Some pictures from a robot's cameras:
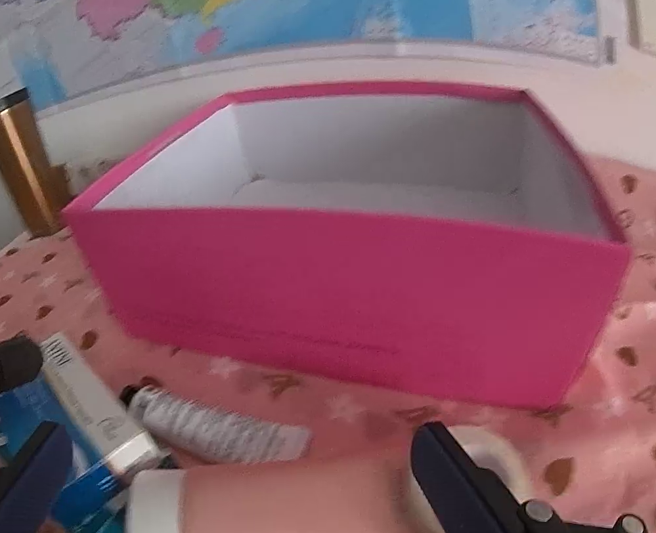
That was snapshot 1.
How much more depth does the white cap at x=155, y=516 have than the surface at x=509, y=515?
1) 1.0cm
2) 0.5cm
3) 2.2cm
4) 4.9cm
4) 4.9cm
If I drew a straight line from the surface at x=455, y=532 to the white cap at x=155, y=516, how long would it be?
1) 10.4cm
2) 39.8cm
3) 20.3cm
1) 10.4cm
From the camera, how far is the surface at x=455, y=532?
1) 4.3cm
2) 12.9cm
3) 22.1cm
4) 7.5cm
4) 7.5cm
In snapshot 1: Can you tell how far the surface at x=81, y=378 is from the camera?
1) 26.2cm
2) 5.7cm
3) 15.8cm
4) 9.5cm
3) 15.8cm
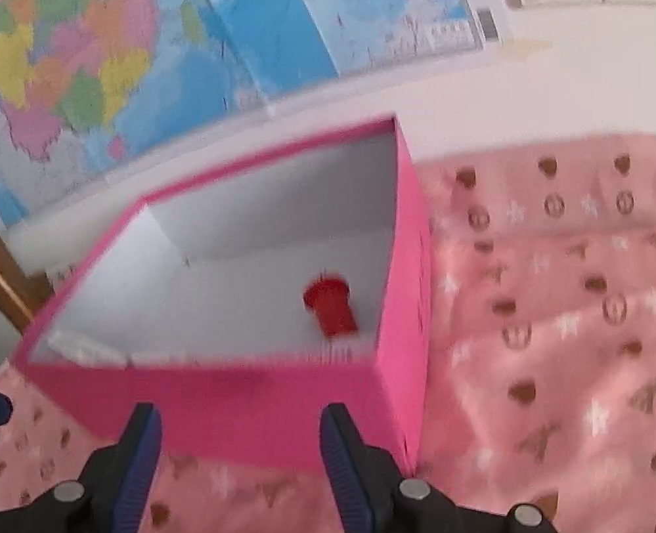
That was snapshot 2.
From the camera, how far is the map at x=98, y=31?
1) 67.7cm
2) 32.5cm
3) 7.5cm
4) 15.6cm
2) 32.5cm
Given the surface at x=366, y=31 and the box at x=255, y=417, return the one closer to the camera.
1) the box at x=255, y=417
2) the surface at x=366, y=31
1) the box at x=255, y=417
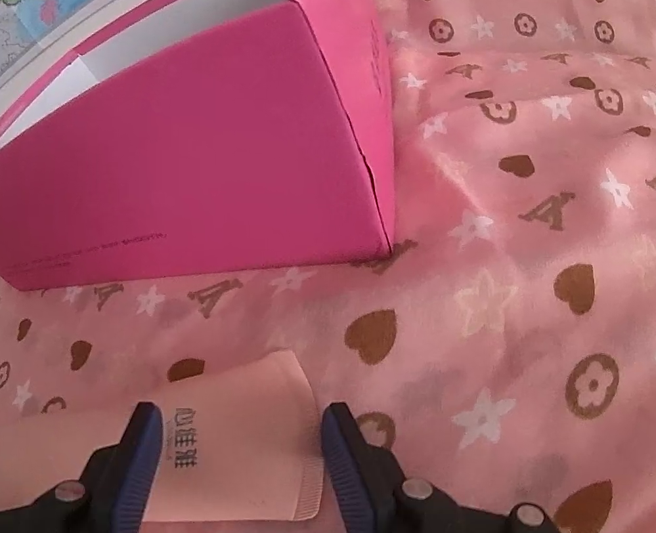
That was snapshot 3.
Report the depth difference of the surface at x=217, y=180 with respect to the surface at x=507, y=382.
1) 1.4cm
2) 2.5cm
2) 2.5cm
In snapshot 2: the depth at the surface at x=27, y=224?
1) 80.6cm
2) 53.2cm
2) 53.2cm
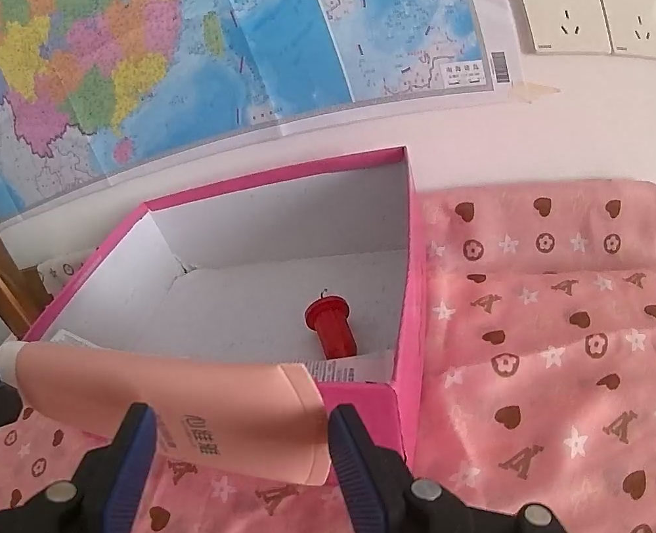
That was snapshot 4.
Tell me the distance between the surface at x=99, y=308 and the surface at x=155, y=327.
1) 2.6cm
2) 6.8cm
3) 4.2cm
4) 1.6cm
2) 6.8cm
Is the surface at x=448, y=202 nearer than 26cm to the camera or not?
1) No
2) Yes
1) No
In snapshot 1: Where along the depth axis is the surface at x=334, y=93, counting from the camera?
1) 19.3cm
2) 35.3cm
2) 35.3cm
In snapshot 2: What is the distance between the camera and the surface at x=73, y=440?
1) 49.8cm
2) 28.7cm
2) 28.7cm
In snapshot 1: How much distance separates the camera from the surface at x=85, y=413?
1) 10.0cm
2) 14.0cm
2) 14.0cm
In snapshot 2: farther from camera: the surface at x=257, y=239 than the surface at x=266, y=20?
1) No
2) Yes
2) Yes
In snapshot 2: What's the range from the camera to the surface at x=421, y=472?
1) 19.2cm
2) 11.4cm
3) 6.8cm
1) 19.2cm
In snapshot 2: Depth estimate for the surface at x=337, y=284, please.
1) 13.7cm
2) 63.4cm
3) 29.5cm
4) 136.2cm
3) 29.5cm
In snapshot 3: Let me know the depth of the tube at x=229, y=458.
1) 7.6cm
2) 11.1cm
2) 11.1cm
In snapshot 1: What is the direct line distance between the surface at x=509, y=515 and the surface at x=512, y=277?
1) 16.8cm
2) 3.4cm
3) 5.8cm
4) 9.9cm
4) 9.9cm
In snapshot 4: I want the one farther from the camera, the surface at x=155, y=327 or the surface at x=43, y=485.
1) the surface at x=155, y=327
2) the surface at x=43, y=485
1) the surface at x=155, y=327
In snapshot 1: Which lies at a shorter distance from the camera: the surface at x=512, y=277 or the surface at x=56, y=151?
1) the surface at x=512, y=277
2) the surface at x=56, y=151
1) the surface at x=512, y=277
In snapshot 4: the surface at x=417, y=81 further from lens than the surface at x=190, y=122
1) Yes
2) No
2) No
